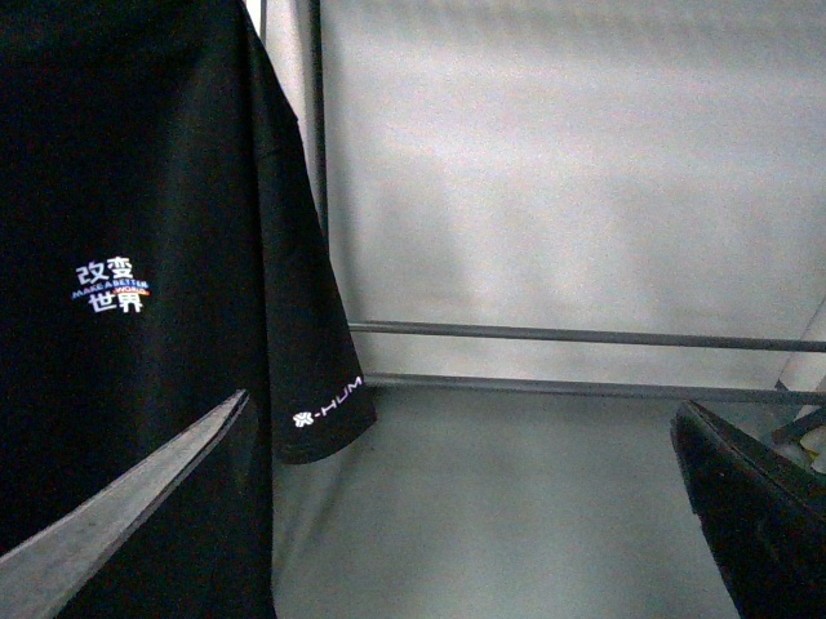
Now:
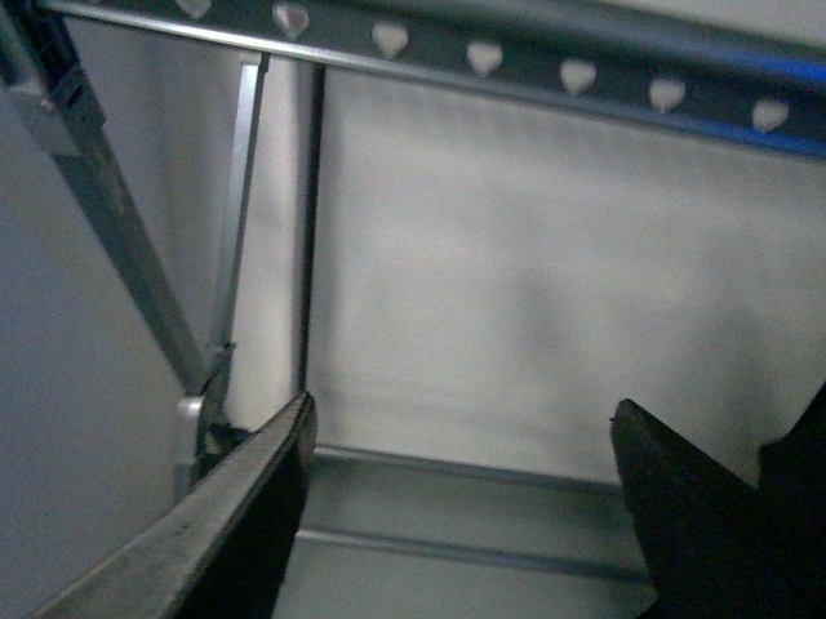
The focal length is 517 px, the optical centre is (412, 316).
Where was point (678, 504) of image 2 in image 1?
on the gripper
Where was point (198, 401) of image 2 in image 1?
hidden
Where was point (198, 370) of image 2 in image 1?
hidden
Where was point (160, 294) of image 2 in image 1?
hidden
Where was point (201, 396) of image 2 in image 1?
hidden
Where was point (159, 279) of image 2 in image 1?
hidden
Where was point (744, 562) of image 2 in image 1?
on the gripper
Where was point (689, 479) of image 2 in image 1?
on the gripper
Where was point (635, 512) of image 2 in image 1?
on the gripper
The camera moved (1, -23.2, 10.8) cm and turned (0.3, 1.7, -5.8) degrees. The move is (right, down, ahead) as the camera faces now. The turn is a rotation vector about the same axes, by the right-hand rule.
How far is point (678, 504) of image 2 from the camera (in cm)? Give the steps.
Match in image 1: it moves with the camera, so can't triangulate
Depth by eye ≈ 7.9 cm
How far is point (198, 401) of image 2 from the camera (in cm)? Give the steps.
Match in image 1: hidden, so can't triangulate
Depth by eye ≈ 78.1 cm
